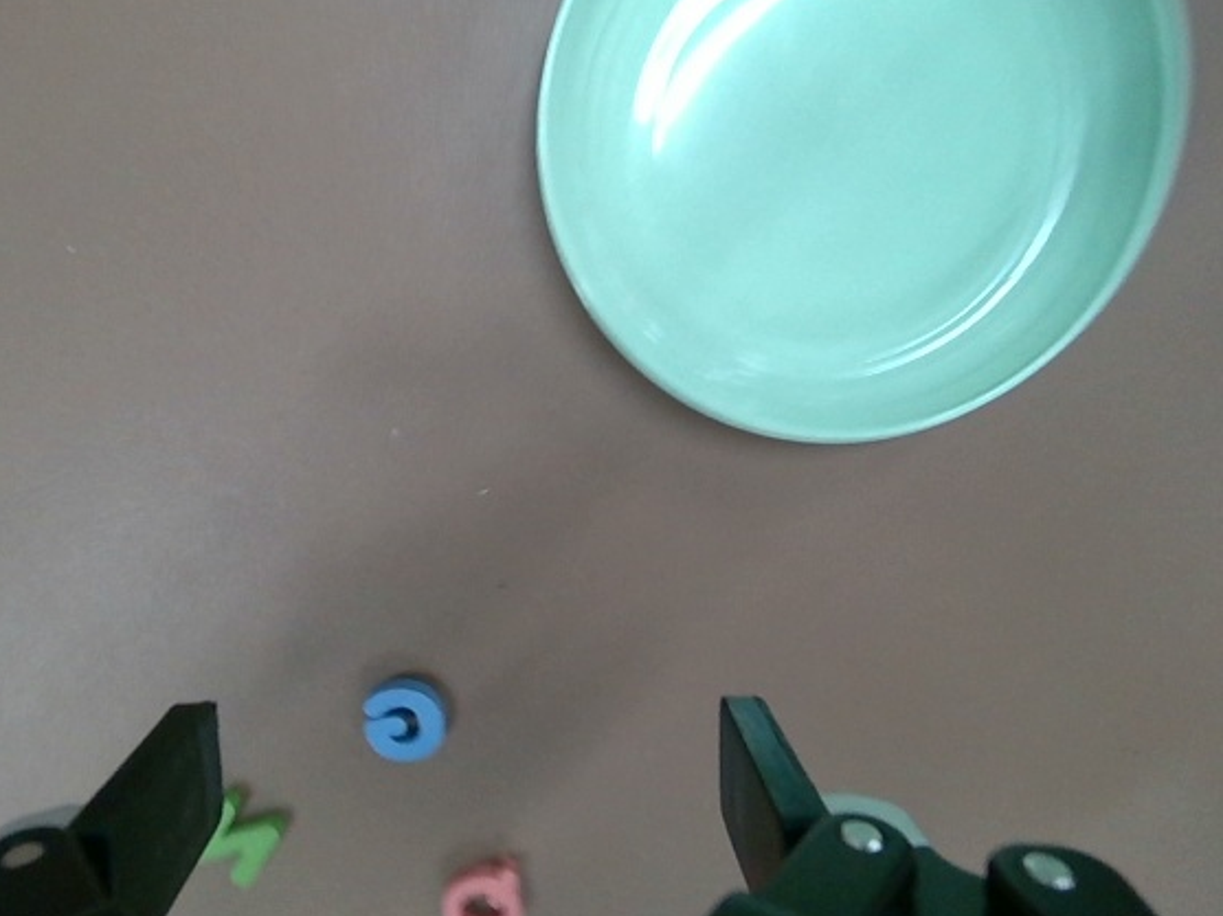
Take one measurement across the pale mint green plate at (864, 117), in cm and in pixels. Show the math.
Physical span ≈ 20.0 cm
Opposite edges: (539, 158), (1177, 158)
Apparent span = 1177 - 539 = 638 px
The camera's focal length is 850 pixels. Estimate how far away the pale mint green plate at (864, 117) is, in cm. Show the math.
Depth = focal length * physical span / apparent span = 850 * 20.0 / 638 = 26.6 cm
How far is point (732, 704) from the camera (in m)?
0.14
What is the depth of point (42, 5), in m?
0.28
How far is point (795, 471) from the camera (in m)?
0.31
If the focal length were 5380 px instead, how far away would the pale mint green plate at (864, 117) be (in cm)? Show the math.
Depth = focal length * physical span / apparent span = 5380 * 20.0 / 638 = 168.7 cm
